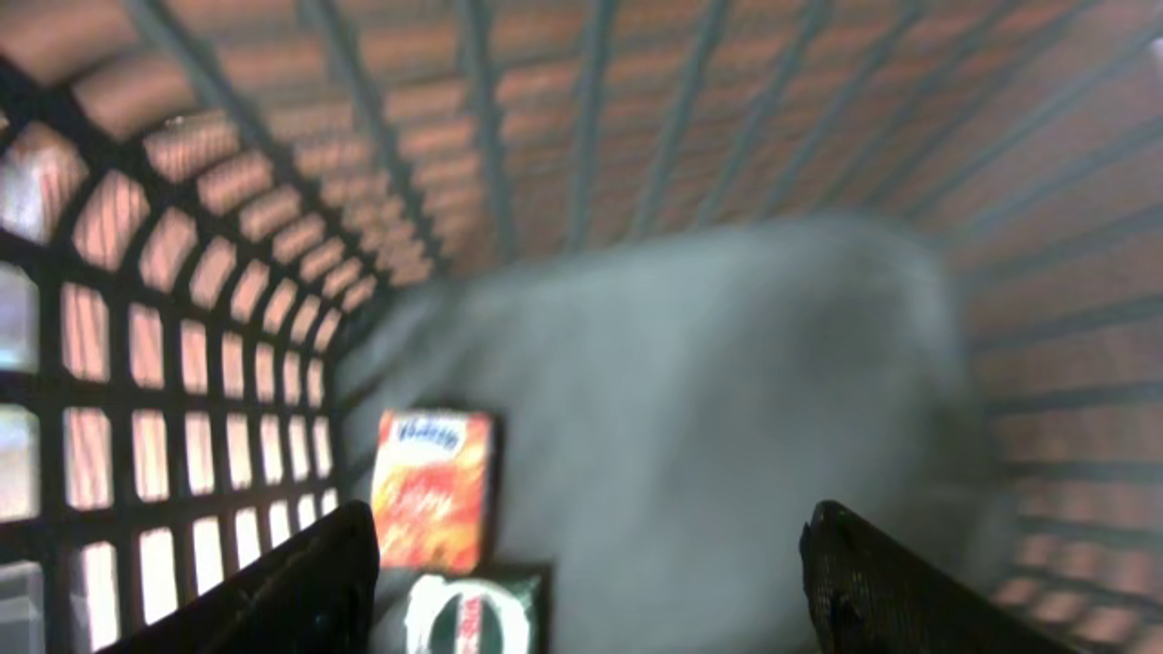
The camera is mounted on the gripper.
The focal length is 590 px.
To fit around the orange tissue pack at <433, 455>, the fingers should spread 5.5 centimetres.
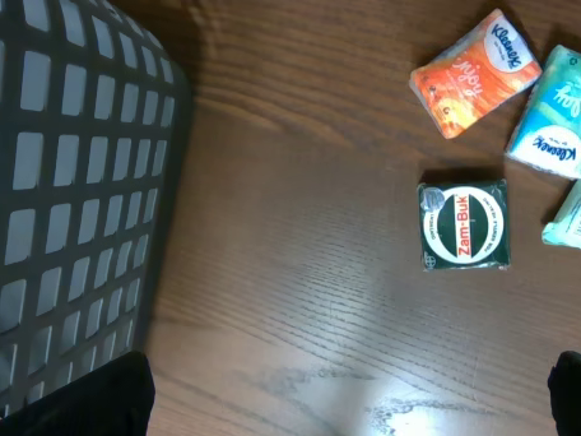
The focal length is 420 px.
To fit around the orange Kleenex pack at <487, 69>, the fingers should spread 4.9 centimetres.
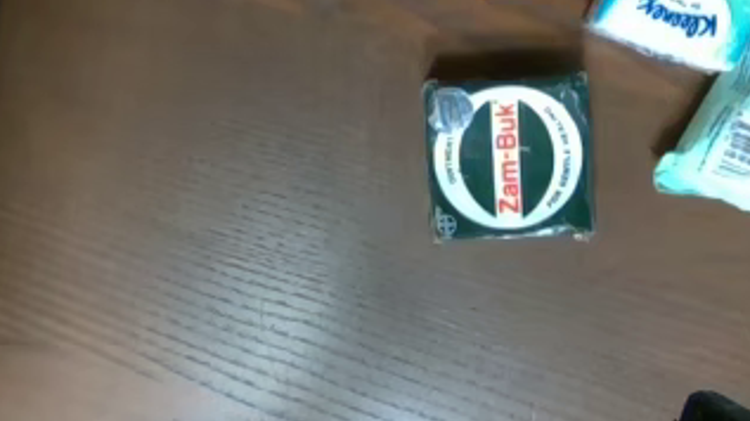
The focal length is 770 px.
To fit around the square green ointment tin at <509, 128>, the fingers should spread 6.0 centimetres.
